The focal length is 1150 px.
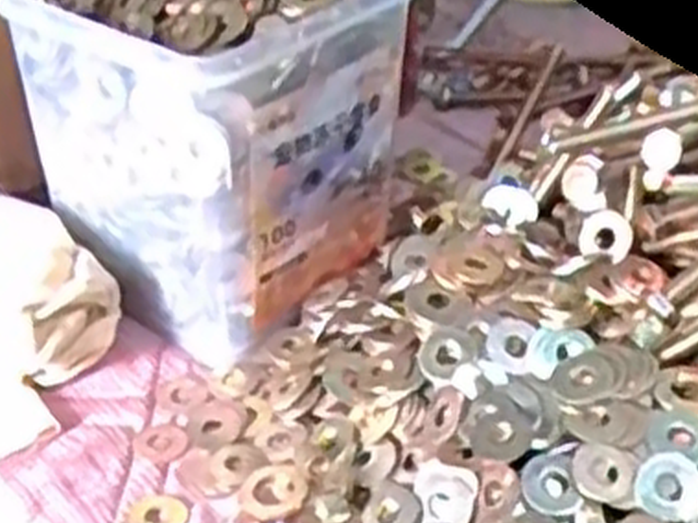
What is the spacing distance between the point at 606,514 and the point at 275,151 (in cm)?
20.2

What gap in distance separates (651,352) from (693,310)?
0.026 m

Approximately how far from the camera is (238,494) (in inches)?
18.57

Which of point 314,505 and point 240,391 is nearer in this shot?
point 314,505

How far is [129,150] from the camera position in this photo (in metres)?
0.507

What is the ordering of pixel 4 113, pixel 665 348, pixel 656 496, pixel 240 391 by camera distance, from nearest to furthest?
pixel 656 496 → pixel 665 348 → pixel 240 391 → pixel 4 113

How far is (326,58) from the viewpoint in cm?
50.6

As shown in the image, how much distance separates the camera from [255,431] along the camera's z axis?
0.508m

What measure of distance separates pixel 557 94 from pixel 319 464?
366 mm

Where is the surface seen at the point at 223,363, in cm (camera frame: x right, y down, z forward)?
(-6.0, 4.9, 54.6)

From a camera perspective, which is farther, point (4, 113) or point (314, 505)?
point (4, 113)

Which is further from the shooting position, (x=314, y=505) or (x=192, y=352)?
(x=192, y=352)

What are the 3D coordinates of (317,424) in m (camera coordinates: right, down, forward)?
(-0.014, 0.071, 0.498)

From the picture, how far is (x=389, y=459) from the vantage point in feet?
1.558

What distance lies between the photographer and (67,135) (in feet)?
1.762

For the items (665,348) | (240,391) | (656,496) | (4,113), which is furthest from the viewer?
(4,113)

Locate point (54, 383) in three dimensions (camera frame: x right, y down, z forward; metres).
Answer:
(-0.135, 0.056, 0.520)

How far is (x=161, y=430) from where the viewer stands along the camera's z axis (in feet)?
1.658

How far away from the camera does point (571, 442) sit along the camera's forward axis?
0.451 metres

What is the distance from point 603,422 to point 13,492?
0.245m

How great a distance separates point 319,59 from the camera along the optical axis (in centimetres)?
50.3

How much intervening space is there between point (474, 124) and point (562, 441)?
33.2cm

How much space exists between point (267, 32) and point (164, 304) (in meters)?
0.143
